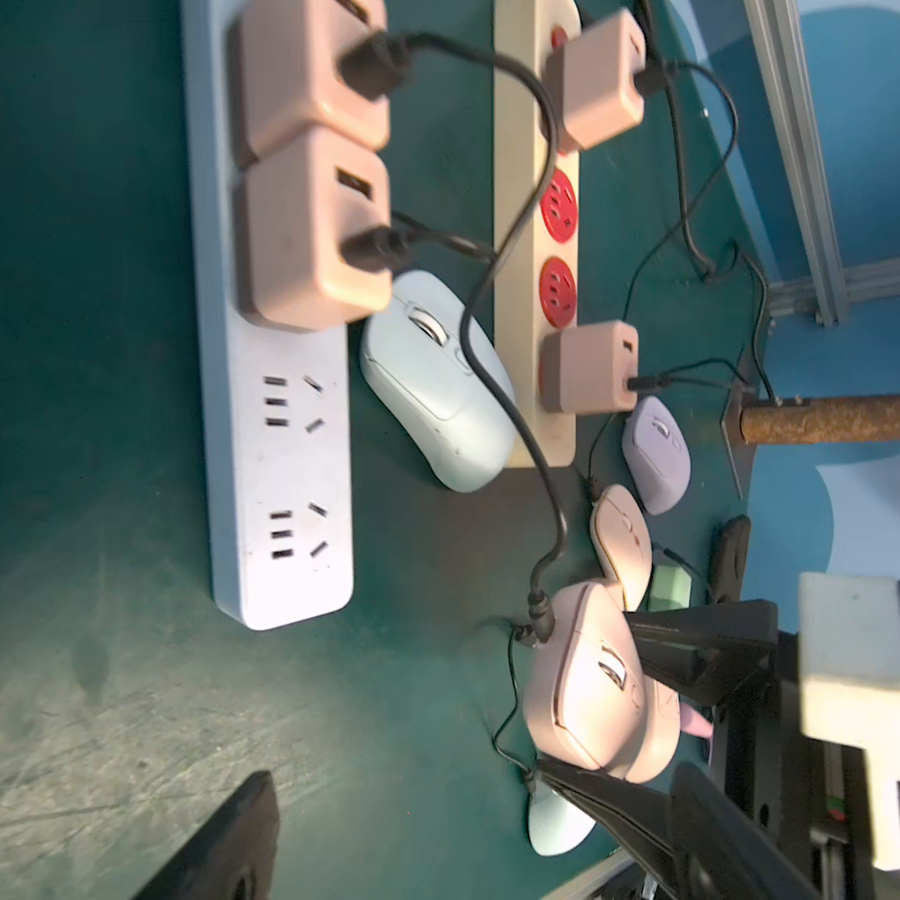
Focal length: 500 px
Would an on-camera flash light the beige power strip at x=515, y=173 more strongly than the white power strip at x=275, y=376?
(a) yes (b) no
b

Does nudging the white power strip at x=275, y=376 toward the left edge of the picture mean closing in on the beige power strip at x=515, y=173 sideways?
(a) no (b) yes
a

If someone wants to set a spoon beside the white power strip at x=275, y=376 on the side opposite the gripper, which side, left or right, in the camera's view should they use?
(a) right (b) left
b

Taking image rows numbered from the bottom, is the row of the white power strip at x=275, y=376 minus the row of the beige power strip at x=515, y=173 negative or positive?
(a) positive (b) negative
b

